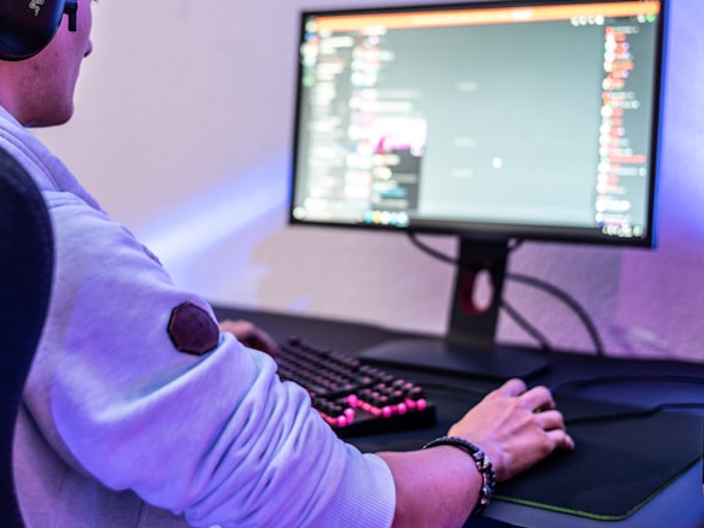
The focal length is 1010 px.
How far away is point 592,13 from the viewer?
4.38 feet

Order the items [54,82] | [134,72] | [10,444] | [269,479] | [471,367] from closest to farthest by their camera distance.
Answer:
[10,444], [269,479], [54,82], [471,367], [134,72]

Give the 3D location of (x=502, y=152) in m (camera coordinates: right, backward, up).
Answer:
(0.21, -1.41, 0.15)

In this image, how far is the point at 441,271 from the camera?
1646 millimetres

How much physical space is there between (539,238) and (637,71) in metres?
0.25

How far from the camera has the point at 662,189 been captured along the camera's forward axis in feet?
4.77

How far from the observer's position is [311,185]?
1554mm

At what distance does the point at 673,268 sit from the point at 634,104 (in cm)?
27

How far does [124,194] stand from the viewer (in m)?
1.96

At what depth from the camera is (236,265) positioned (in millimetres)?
1830

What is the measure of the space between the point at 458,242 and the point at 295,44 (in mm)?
475

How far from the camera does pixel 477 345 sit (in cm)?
148

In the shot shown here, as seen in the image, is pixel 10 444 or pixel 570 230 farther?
pixel 570 230

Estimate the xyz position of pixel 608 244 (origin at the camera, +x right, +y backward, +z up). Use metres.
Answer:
(0.33, -1.34, 0.03)

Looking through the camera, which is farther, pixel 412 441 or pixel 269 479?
pixel 412 441

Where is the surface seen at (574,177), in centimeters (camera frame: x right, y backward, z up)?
(30, -136, 12)

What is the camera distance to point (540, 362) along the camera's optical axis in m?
1.38

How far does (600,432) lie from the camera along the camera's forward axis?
109 centimetres

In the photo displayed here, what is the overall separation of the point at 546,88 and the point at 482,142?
11 cm

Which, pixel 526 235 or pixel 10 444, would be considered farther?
pixel 526 235

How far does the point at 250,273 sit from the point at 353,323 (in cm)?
23

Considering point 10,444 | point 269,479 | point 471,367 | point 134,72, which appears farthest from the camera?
point 134,72

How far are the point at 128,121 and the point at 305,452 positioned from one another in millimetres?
1383
